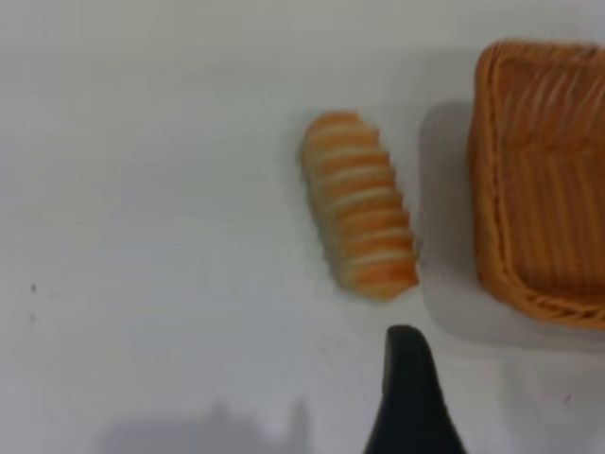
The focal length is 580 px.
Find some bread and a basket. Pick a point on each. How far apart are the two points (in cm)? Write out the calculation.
Bread: pixel (362, 219), depth ≈ 35.3 cm
Basket: pixel (536, 144), depth ≈ 43.7 cm
Difference in the image plane ≈ 14.9 cm
Depth difference = 43.7 - 35.3 = 8.4 cm
Total distance = √(difference in the image plane² + depth difference²) = √(14.9² + 8.4²) = 17.1 cm
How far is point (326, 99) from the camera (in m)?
0.431
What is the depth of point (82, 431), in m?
0.317
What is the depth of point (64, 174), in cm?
37.8
